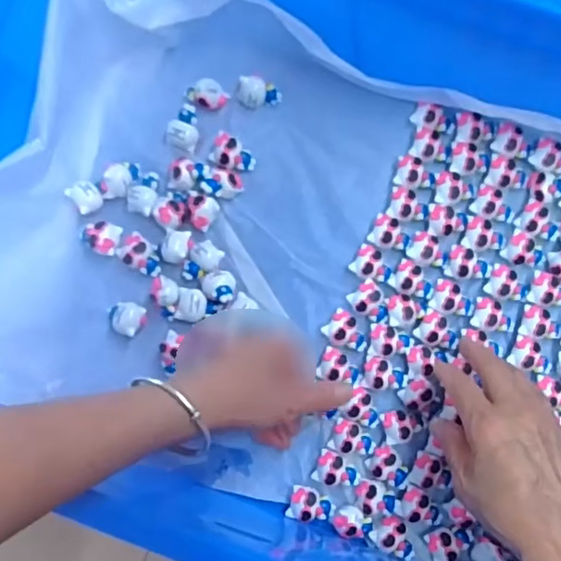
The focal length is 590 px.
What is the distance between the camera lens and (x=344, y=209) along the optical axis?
498 millimetres

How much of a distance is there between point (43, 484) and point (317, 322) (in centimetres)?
24.4

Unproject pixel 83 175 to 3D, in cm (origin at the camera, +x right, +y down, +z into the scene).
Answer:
(-15.3, -7.8, 53.7)

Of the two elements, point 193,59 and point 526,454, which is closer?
point 526,454

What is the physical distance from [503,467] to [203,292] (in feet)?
0.896

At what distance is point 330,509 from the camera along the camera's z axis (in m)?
0.431

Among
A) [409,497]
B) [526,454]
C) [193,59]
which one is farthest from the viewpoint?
[193,59]

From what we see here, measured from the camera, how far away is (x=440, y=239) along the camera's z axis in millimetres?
469

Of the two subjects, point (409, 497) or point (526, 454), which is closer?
point (526, 454)

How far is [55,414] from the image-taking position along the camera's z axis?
300 millimetres

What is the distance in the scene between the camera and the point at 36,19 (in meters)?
0.490

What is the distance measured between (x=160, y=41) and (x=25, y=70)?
0.389 feet

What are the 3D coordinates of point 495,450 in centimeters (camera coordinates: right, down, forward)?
(12.5, 9.9, 31.6)

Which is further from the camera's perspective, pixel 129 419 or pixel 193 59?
pixel 193 59

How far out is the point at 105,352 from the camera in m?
0.489

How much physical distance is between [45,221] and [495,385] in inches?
14.65

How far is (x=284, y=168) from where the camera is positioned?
0.518 meters

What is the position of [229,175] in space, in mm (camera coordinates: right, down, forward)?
(-35, -78, 504)

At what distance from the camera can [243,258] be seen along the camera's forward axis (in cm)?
50.6

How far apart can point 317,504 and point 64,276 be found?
0.269 metres

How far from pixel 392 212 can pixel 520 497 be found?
0.823 ft

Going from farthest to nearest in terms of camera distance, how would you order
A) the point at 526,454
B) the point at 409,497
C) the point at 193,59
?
1. the point at 193,59
2. the point at 409,497
3. the point at 526,454

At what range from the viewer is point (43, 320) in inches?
19.09
